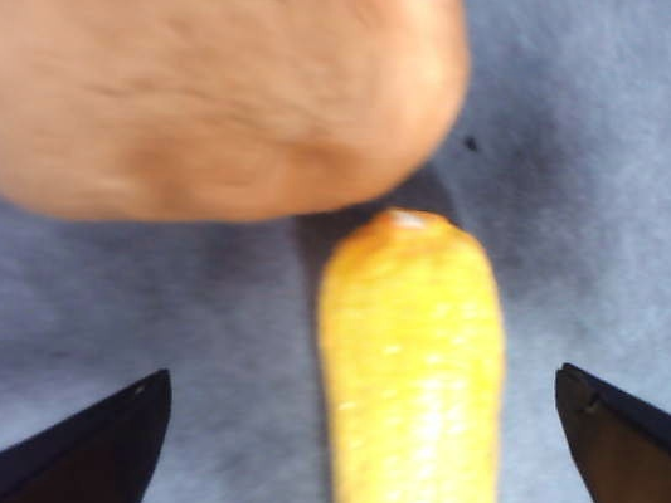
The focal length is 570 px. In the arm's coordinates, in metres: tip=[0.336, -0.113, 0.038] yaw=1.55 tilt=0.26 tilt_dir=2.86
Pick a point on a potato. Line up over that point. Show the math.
Potato: pixel (207, 87)
Going straight down, the gripper lands at: (365, 385)
Gap right in the image: about -0.026 m
Gap up in the image: about 0.060 m
Image right, in the arm's axes = (cos(yaw), sin(yaw)) = (cos(1.55), sin(1.55)) = (0.021, 1.000)
Image up, in the arm's axes = (-sin(yaw), cos(yaw)) = (-1.000, 0.021)
Move = gap right * image right + gap up * image up = -0.026 * (0.021, 1.000) + 0.060 * (-1.000, 0.021) = (-0.061, -0.025) m
Goal = tip + move = (0.336, -0.113) + (-0.061, -0.025) = (0.275, -0.138) m
Length of the move = sqrt((-0.061)^2 + (-0.025)^2) = 0.066 m
Lined up before the move (within 0.02 m)? 0.066 >= 0.02, so no
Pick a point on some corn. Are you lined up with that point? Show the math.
Corn: pixel (413, 396)
Going straight down, the gripper lands at: (365, 385)
Gap right in the image: about 0.010 m
Gap up in the image: about 0.001 m
Image right, in the arm's axes = (cos(yaw), sin(yaw)) = (cos(1.55), sin(1.55)) = (0.021, 1.000)
Image up, in the arm's axes = (-sin(yaw), cos(yaw)) = (-1.000, 0.021)
Move = gap right * image right + gap up * image up = 0.010 * (0.021, 1.000) + 0.001 * (-1.000, 0.021) = (-0.001, 0.010) m
Goal = tip + move = (0.336, -0.113) + (-0.001, 0.010) = (0.335, -0.103) m
Length of the move = sqrt((-0.001)^2 + 0.010^2) = 0.010 m
Lined up (within 0.02 m)? 0.010 < 0.02, so yes
